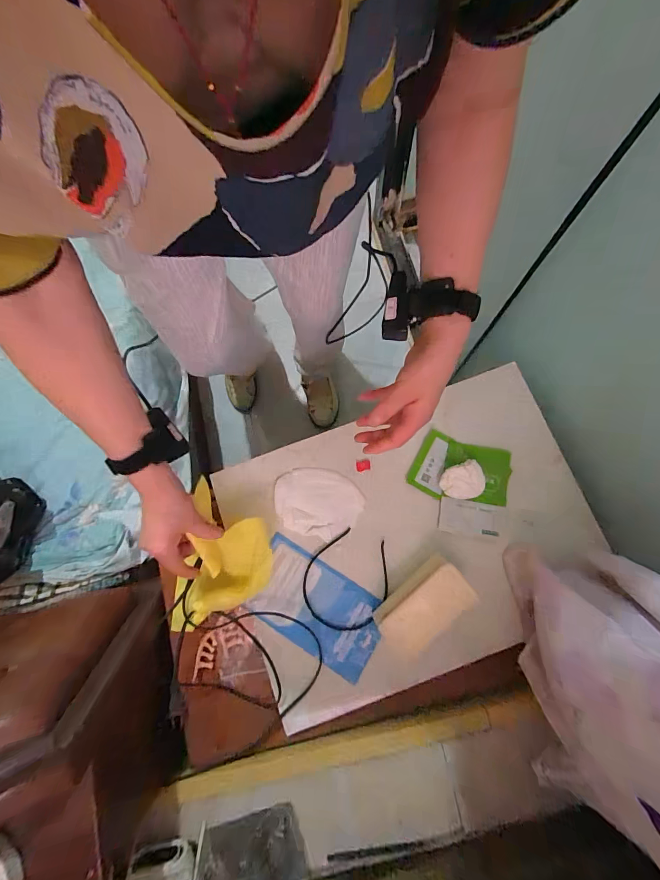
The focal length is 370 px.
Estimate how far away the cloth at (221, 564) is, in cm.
55.2
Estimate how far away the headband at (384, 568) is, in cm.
56.1
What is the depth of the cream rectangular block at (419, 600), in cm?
52.3
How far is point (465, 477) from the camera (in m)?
0.55
